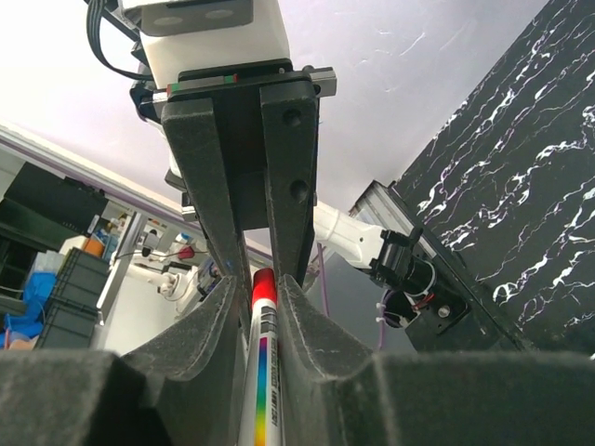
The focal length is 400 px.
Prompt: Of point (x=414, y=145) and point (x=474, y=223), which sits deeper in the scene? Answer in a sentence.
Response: Seen from the camera, of point (x=414, y=145) and point (x=474, y=223) the further one is point (x=414, y=145).

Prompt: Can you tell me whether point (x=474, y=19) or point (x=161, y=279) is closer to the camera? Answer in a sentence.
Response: For point (x=474, y=19) versus point (x=161, y=279), closer to the camera is point (x=474, y=19).

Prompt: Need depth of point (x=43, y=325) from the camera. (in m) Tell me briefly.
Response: The picture puts point (x=43, y=325) at a depth of 2.433 metres.

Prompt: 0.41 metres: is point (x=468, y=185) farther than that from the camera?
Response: yep

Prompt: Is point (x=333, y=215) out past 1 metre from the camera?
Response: nope

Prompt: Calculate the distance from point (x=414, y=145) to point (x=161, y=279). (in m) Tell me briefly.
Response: Straight-line distance, point (x=414, y=145) to point (x=161, y=279): 1.058 metres.

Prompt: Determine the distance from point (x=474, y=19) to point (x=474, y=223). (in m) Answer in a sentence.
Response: The direct distance between point (x=474, y=19) and point (x=474, y=223) works out to 0.416 metres.

